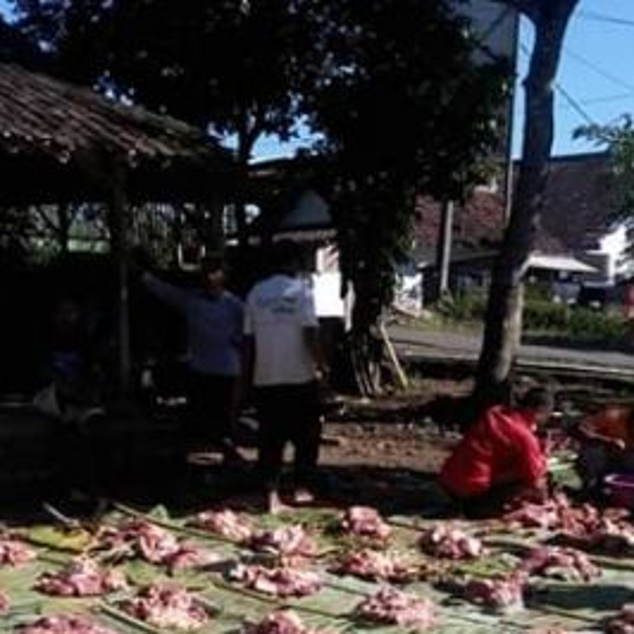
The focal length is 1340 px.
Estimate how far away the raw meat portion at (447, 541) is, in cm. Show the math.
Opposite edges: (418, 539), (483, 545)
Actual span ≈ 40.0 cm
Span in the image = √((483 - 418)² + (545 - 539)²) = 65 px
Depth = focal length × actual span / span in the image = 1340 × 40.0 / 65 = 824.6 cm
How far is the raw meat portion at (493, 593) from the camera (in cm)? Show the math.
Opposite edges: (461, 592), (525, 592)
Actual span ≈ 33.5 cm
Span in the image = 525 - 461 = 64 px
Depth = focal length × actual span / span in the image = 1340 × 33.5 / 64 = 701.4 cm
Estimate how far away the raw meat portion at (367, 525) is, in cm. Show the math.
Opposite edges: (337, 519), (391, 530)
Actual span ≈ 36.4 cm
Span in the image = √((391 - 337)² + (530 - 519)²) = 55 px
Depth = focal length × actual span / span in the image = 1340 × 36.4 / 55 = 886.8 cm
